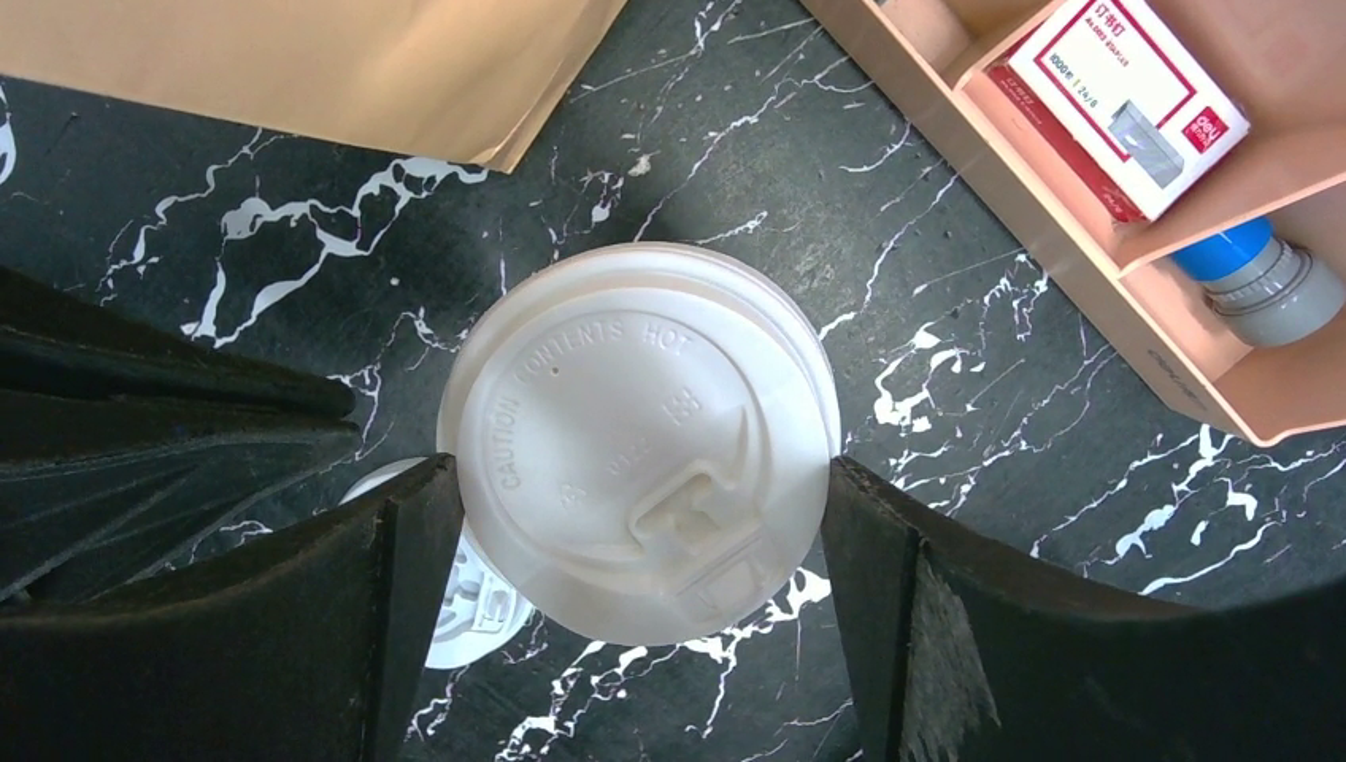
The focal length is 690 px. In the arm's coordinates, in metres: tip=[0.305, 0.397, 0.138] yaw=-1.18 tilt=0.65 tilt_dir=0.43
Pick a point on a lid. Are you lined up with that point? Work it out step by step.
Lid: pixel (642, 419)
Going straight down, the gripper lands at: (638, 469)
Gap right in the picture ≈ 0.001 m
Gap up in the picture ≈ 0.011 m
Picture right, in the arm's axes = (cos(yaw), sin(yaw)) = (cos(-1.18), sin(-1.18)) = (0.381, -0.925)
Picture up, in the arm's axes = (-sin(yaw), cos(yaw)) = (0.925, 0.381)
Move = gap right · picture right + gap up · picture up = 0.001 · (0.381, -0.925) + 0.011 · (0.925, 0.381) = (0.011, 0.003) m
New position = tip + move = (0.305, 0.397) + (0.011, 0.003) = (0.316, 0.400) m
Distance to move = √(0.011² + 0.003²) = 0.011 m
Lined up (within 0.02 m)? 0.011 < 0.02, so yes
